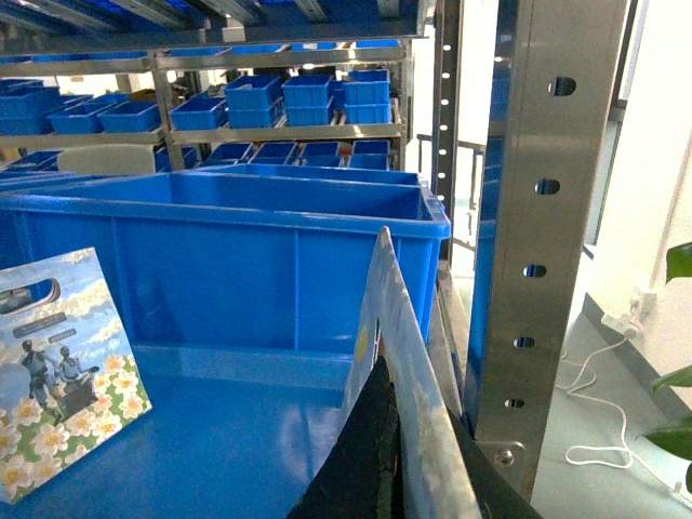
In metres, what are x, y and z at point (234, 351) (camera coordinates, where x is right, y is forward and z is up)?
(-0.131, 0.459, -0.087)

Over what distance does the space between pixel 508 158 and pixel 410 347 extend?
17.4cm

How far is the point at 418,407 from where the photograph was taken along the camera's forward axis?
7.6 cm

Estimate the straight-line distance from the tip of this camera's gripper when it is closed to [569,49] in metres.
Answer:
0.189

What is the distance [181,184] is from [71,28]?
516mm

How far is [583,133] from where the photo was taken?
218 mm

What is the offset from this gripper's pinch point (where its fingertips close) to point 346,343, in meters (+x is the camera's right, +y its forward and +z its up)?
(-0.020, 0.349, -0.053)

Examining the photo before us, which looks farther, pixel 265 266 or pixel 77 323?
pixel 265 266

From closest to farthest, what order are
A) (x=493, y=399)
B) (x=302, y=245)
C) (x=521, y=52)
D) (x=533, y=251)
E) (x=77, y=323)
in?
(x=521, y=52), (x=533, y=251), (x=493, y=399), (x=77, y=323), (x=302, y=245)

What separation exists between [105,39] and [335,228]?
90.7 centimetres

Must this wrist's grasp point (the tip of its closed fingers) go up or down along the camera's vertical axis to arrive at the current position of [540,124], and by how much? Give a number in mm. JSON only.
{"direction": "up", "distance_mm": 97}

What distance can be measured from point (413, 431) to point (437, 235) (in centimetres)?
34.1

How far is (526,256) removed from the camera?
24.8 centimetres

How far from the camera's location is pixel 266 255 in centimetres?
42.9

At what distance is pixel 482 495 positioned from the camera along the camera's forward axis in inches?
2.45

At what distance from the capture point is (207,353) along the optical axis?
461 mm

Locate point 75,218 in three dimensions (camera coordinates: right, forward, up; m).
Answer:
(-0.285, 0.434, 0.052)

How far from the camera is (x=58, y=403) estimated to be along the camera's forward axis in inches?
13.10

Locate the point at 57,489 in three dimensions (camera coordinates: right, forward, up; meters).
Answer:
(-0.221, 0.317, -0.161)

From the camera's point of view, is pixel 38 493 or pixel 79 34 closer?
pixel 38 493

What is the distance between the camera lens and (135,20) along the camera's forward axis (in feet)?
3.012

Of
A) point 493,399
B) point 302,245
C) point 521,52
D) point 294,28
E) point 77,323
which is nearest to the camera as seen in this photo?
point 521,52

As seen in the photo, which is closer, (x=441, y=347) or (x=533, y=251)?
(x=533, y=251)

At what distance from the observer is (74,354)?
348 mm

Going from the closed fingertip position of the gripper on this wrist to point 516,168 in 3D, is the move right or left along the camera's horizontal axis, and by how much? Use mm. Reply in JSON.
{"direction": "right", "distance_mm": 75}

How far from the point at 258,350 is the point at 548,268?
1.025 ft

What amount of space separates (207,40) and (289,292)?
2.485 ft
